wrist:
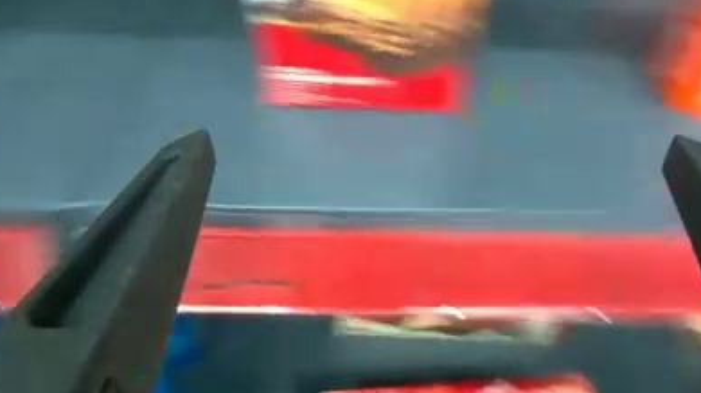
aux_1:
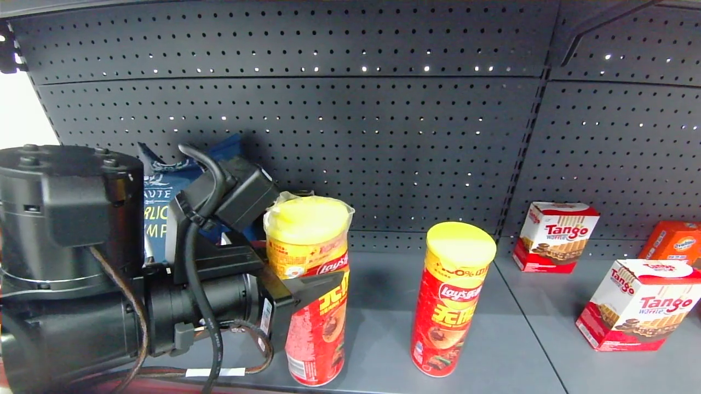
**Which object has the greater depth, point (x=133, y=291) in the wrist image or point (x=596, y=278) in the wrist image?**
point (x=596, y=278) in the wrist image

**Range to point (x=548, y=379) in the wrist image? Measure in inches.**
21.4

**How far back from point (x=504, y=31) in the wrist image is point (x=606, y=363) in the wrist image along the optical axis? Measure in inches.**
12.7

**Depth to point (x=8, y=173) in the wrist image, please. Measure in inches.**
10.7

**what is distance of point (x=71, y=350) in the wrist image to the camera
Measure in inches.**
3.0

